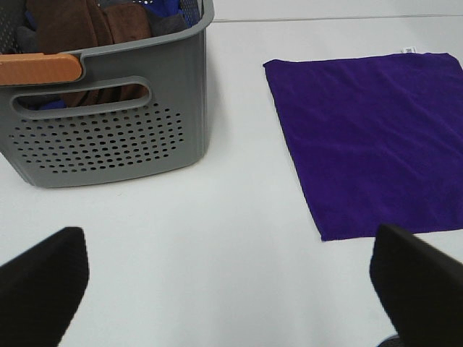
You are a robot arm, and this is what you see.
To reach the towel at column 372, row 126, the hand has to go right.
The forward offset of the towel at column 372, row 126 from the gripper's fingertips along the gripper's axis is 0.387 m.
